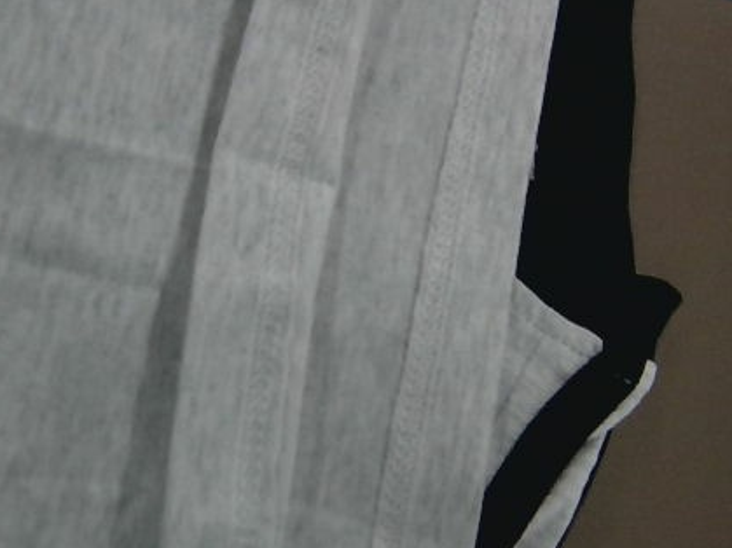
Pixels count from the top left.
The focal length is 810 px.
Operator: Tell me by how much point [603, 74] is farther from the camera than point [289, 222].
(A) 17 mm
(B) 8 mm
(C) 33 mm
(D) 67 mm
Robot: (C)
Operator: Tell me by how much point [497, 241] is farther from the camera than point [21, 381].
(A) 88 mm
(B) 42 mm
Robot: (B)
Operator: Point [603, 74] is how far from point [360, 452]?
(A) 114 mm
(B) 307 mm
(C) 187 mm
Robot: (A)
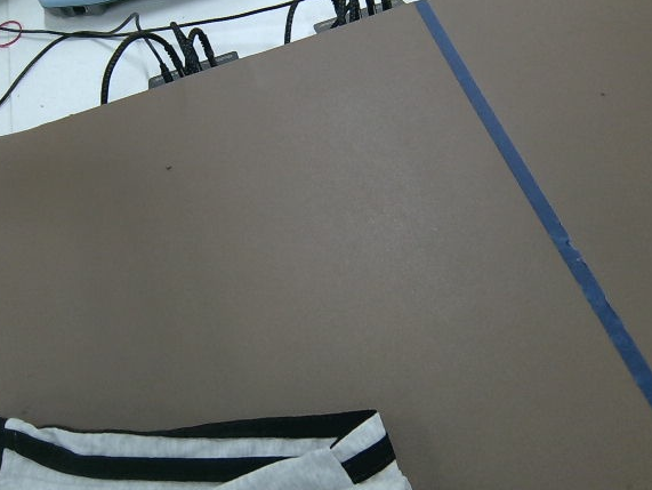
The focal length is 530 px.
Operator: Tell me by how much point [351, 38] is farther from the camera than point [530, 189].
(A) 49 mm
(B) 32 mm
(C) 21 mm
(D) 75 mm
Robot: (D)
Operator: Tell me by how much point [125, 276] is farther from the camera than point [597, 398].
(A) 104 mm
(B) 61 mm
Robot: (B)
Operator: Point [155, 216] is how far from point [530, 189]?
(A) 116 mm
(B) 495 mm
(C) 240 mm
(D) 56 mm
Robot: (C)
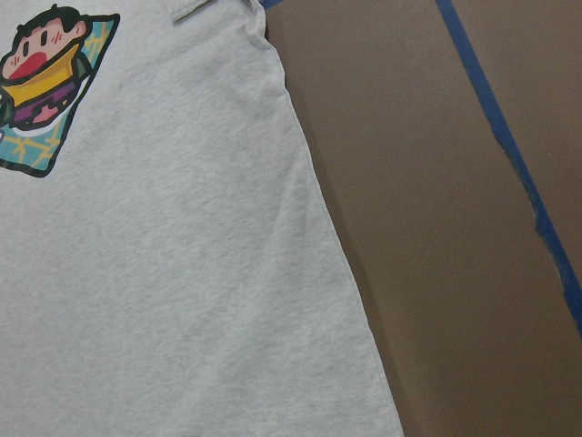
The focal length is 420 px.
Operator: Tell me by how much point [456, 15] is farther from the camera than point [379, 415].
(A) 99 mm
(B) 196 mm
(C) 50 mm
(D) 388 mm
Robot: (C)
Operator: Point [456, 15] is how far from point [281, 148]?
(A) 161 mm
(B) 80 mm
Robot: (A)
